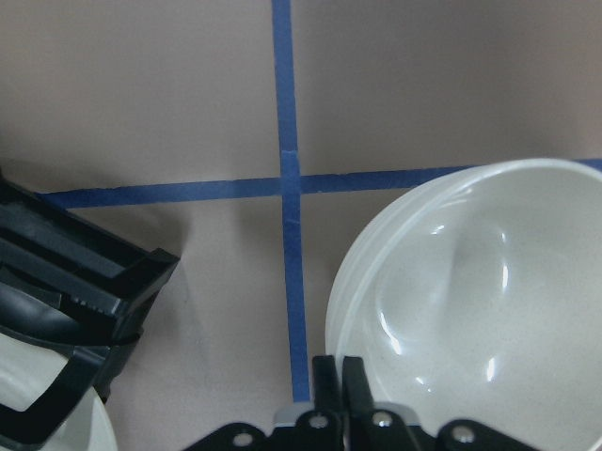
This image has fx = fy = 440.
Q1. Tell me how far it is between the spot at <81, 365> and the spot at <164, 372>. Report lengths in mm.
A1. Between the spot at <81, 365> and the spot at <164, 372>, the distance is 50 mm.

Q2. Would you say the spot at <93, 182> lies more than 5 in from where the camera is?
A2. Yes.

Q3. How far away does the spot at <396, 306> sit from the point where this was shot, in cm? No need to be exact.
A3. Along the camera's viewing axis, the spot at <396, 306> is 23 cm out.

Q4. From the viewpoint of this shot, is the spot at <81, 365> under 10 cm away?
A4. No.

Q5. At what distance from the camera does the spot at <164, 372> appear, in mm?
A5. The spot at <164, 372> sits 249 mm from the camera.

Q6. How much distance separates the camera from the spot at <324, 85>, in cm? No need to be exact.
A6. The camera is separated from the spot at <324, 85> by 23 cm.

